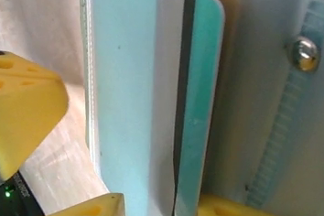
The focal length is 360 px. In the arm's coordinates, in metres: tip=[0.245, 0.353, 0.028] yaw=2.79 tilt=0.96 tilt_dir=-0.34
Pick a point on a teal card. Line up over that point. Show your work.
Teal card: pixel (204, 81)
Spot straight below the gripper: (168, 205)
Error right in the image ≈ 0.009 m
Error up in the image ≈ 0.040 m
Image right, in the arm's axes = (cos(yaw), sin(yaw)) = (cos(2.79), sin(2.79)) = (-0.939, 0.344)
Image up, in the arm's axes = (-sin(yaw), cos(yaw)) = (-0.344, -0.939)
Move = error right × image right + error up × image up = 0.009 × (-0.939, 0.344) + 0.040 × (-0.344, -0.939) = (-0.022, -0.034) m
Target = tip + move = (0.245, 0.353) + (-0.022, -0.034) = (0.223, 0.319) m
Distance to move = √((-0.022)² + (-0.034)²) = 0.040 m
Already lined up (within 0.02 m)? 0.040 ≥ 0.02, so no
